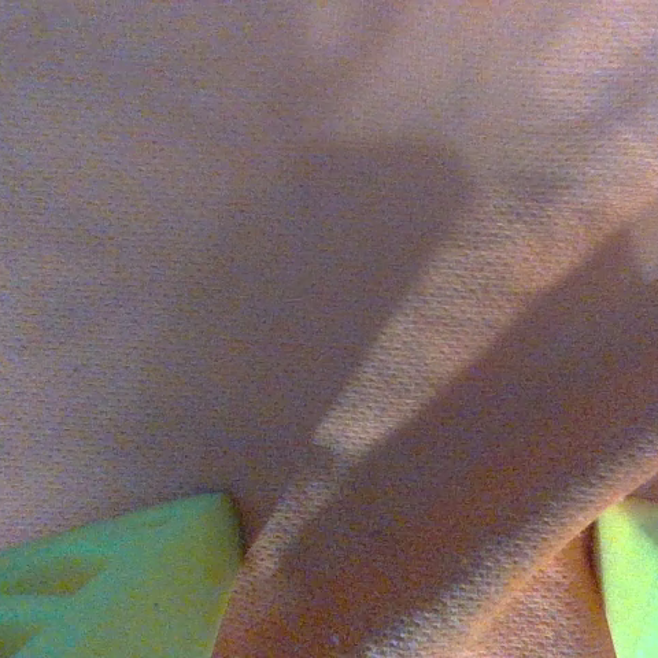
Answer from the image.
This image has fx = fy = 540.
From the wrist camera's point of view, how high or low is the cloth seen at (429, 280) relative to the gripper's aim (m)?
Viewed through the wrist-mounted camera, the cloth seen at (429, 280) is displaced vertically from the gripper's boresight by 0.04 metres up.
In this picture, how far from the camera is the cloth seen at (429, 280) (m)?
The cloth seen at (429, 280) sits 0.09 metres from the camera.
